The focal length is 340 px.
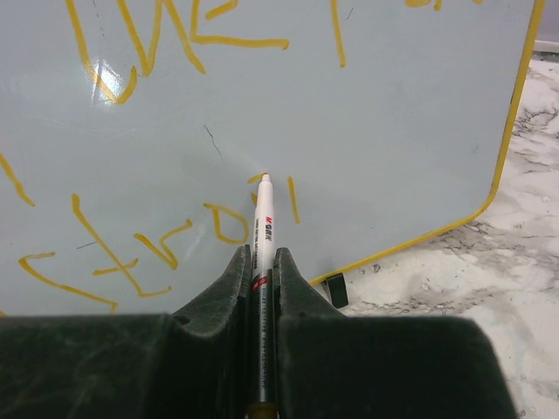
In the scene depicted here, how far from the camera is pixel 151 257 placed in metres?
0.21

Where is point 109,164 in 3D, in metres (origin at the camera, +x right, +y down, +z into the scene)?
(-0.084, -0.023, 0.165)

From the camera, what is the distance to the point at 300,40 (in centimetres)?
15.4

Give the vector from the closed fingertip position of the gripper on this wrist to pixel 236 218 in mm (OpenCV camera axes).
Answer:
(-22, -16, 58)

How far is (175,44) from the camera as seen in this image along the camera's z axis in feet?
0.47

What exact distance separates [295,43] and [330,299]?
18.5 centimetres

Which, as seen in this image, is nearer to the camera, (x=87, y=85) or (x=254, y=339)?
(x=254, y=339)

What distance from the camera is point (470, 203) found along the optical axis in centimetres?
25.9

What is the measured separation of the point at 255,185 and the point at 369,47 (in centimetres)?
9.2

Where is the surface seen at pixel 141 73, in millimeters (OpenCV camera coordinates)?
(-60, -59, 145)

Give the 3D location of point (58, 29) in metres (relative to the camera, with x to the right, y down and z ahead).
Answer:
(-0.085, -0.069, 0.128)

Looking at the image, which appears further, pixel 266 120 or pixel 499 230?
pixel 499 230

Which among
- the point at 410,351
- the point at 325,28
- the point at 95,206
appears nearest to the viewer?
the point at 410,351

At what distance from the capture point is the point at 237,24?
0.471ft

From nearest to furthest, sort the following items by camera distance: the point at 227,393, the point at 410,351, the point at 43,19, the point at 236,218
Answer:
the point at 410,351 → the point at 227,393 → the point at 43,19 → the point at 236,218

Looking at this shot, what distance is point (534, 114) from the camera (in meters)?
0.34

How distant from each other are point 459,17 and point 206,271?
20.4 cm

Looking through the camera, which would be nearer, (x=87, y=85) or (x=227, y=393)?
(x=227, y=393)

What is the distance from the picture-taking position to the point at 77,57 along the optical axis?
0.14m

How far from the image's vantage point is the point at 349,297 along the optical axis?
0.909ft

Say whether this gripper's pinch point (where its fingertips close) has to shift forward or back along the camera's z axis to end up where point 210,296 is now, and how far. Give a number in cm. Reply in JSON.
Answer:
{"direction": "back", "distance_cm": 5.8}

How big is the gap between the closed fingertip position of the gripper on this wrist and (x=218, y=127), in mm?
69

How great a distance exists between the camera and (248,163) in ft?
0.61

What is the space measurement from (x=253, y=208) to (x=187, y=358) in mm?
162

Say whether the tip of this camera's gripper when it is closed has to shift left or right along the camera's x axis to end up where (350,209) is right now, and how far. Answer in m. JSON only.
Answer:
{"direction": "right", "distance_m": 0.051}

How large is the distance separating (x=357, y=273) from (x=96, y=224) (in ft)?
0.65

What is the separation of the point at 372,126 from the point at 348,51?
0.147 ft
